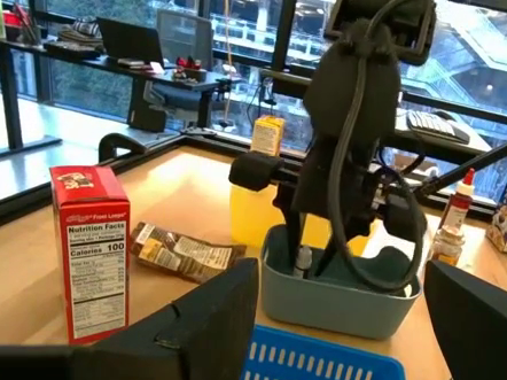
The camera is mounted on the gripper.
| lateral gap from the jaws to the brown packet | 13cm left. |
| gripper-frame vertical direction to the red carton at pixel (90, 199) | Down. |
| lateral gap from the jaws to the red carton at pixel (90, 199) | 15cm left. |
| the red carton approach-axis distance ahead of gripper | 13cm. |
